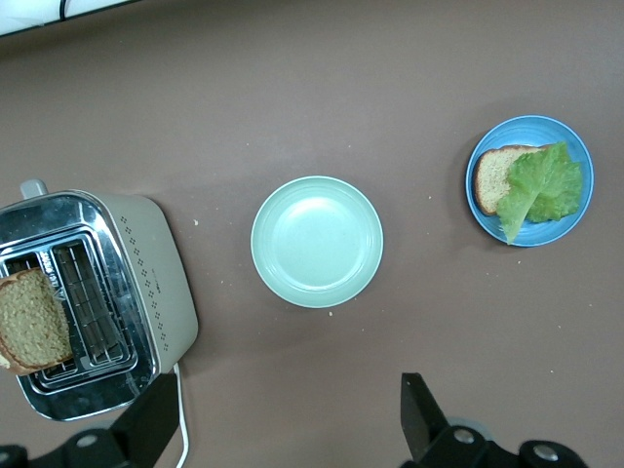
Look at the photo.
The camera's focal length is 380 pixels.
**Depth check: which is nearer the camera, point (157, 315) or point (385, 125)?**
point (157, 315)

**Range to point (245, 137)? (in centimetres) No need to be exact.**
58 cm

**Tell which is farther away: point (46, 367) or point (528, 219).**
point (528, 219)

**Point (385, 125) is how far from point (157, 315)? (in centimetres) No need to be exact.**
42 cm

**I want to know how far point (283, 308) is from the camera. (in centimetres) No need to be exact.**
60 cm

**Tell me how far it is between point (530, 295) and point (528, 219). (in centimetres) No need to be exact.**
13 cm

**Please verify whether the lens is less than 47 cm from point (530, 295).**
no

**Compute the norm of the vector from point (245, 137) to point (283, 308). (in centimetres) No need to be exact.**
27 cm

